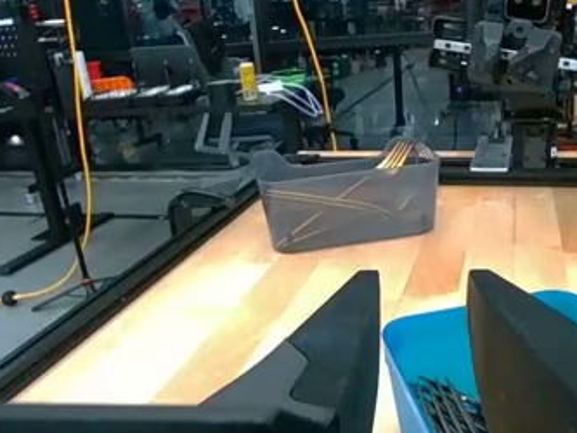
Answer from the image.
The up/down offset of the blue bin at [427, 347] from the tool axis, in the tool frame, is 14.3 cm down.
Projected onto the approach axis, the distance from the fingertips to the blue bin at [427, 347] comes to 18.5 cm.
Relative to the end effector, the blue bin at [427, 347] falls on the right.
